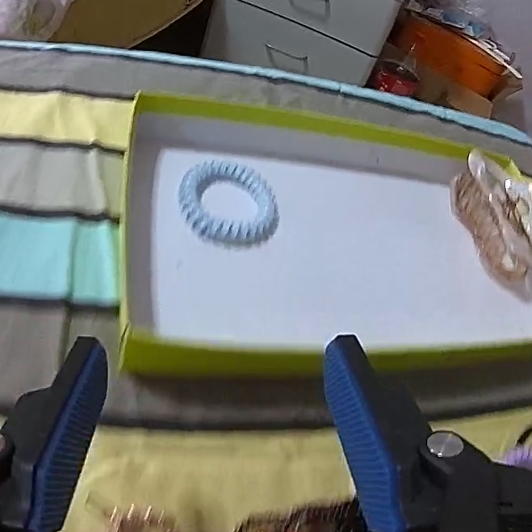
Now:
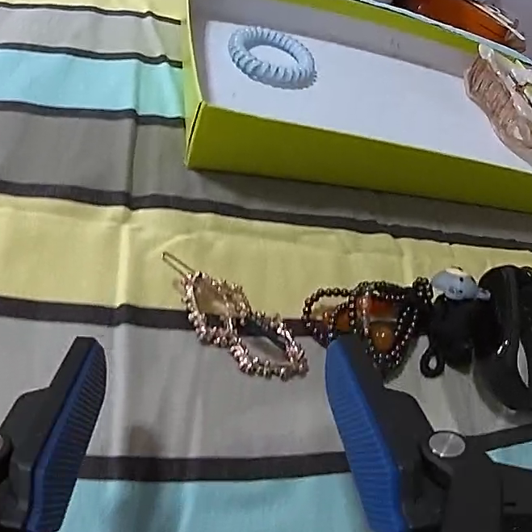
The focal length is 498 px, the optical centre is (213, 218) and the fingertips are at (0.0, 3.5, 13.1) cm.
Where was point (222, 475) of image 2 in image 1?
out of view
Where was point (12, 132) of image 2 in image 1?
out of view
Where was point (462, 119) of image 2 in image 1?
[444, 250]
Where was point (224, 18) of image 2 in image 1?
[180, 145]
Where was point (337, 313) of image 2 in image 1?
out of view
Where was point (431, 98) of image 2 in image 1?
[410, 223]
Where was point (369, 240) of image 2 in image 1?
[314, 441]
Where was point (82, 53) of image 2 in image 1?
[17, 212]
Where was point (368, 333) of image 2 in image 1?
out of view
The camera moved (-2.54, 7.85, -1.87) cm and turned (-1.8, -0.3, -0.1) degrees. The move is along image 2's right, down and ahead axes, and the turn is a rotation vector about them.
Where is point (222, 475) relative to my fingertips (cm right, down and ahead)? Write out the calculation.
In image 1: out of view, so can't triangulate
Estimated depth: about 13.7 cm
Right of the camera: about 0.3 cm
Down from the camera: about 7.8 cm
From the fingertips = (right, down, depth) - fingertips = (0.3, 7.8, 13.7) - (0.0, 3.5, 13.1) = (0.3, 4.3, 0.6) cm
Between the fingers? no
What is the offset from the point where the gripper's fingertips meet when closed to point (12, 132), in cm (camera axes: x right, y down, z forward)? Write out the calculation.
In image 1: out of view, so can't triangulate
Estimated depth: about 20.5 cm
Right of the camera: about -8.9 cm
Down from the camera: about -3.8 cm
From the fingertips = (right, down, depth) - fingertips = (-8.9, -3.8, 20.5) - (0.0, 3.5, 13.1) = (-8.9, -7.3, 7.4) cm
Between the fingers? no
